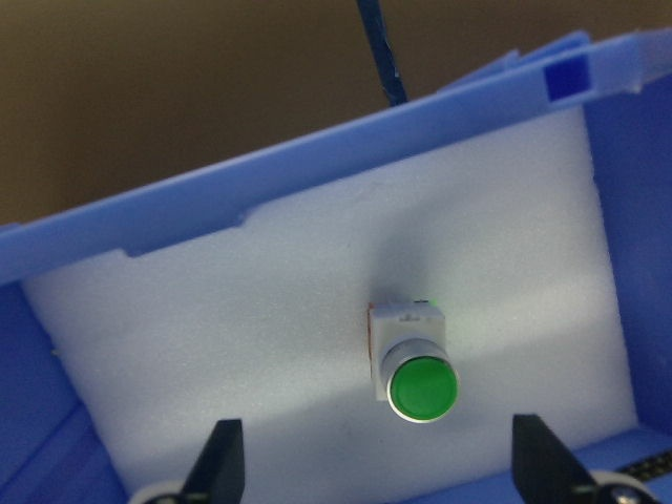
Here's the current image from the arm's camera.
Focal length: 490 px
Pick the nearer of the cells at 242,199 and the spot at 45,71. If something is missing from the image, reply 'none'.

none

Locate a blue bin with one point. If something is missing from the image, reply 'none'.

316,158

